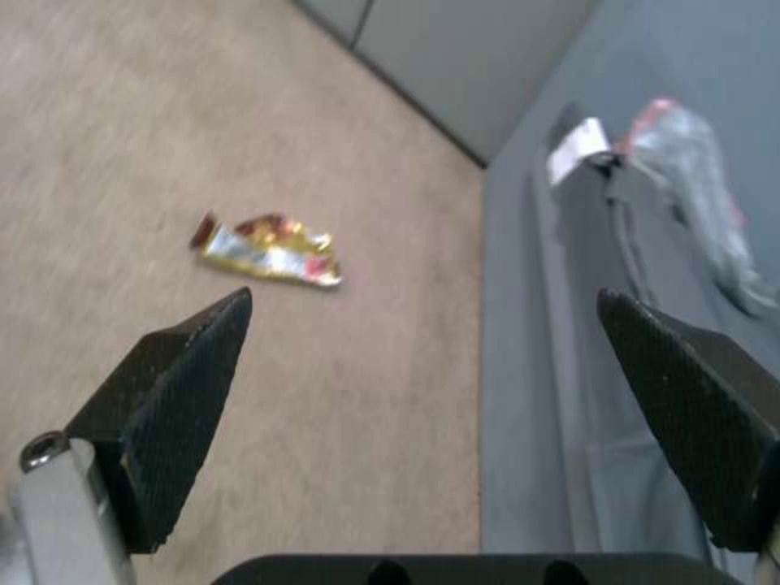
camera range to the yellow wrapper near (268, 251) (inches): 23.3
the yellow wrapper near (268, 251) actual length (inches): 8.2
